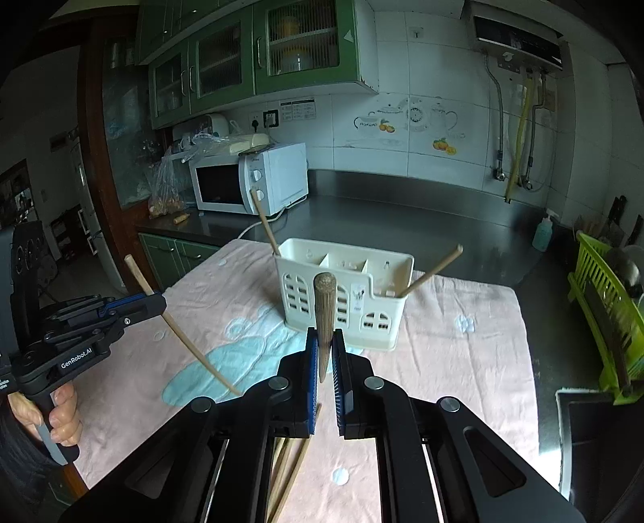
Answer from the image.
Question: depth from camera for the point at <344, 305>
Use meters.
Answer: 0.346 m

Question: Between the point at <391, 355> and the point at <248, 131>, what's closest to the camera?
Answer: The point at <391, 355>

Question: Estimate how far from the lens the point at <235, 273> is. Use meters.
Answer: 0.573 m

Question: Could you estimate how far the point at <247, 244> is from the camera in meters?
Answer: 0.697 m

